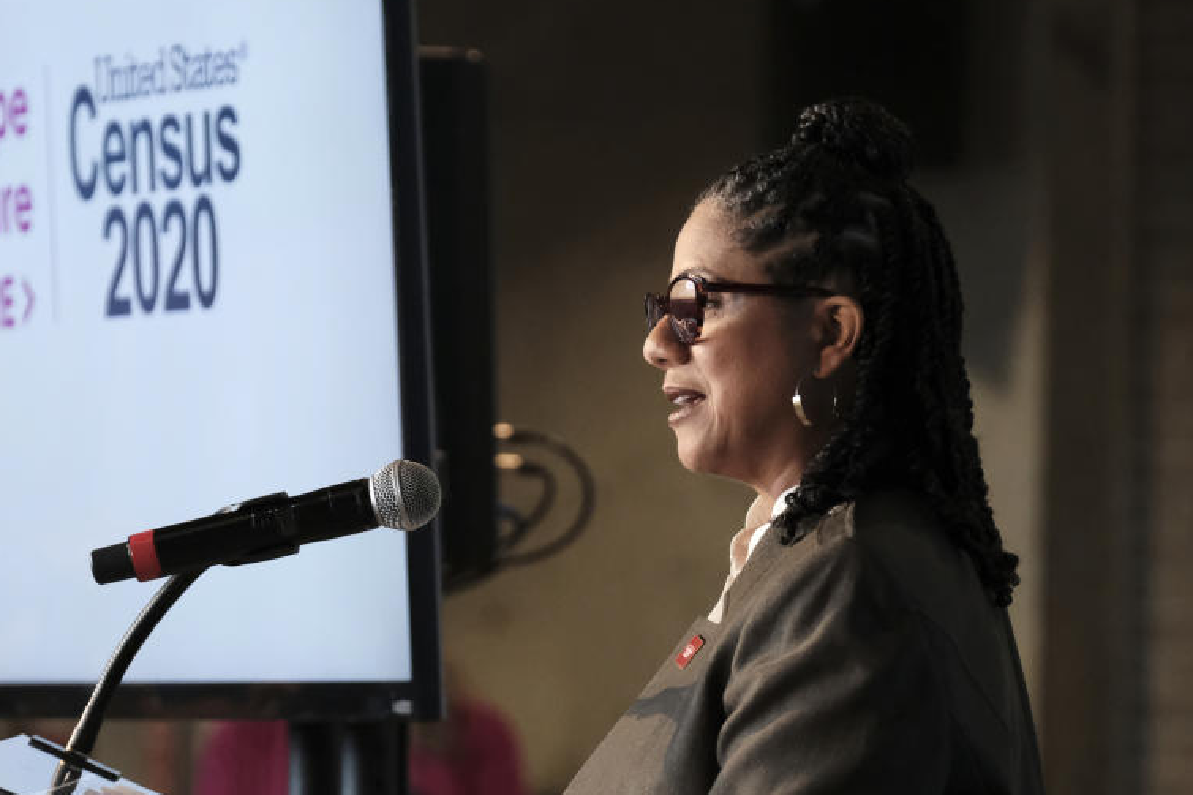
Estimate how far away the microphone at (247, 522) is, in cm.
427.8
